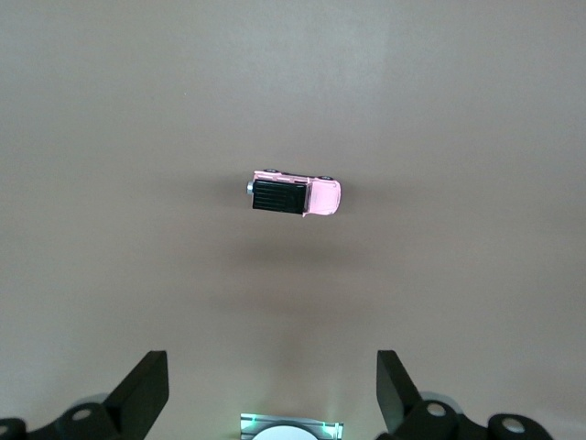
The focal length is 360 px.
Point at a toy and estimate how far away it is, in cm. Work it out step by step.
Pixel: (277, 192)
Edges: (247, 187), (340, 199)
Apparent span = √((340 - 247)² + (199 - 187)²) = 94 px
Actual span ≈ 13.1 cm
Distance = focal length × actual span / apparent span = 360 × 13.1 / 94 = 50.2 cm
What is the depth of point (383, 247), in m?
0.55
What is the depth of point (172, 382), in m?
0.65
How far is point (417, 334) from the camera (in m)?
0.60
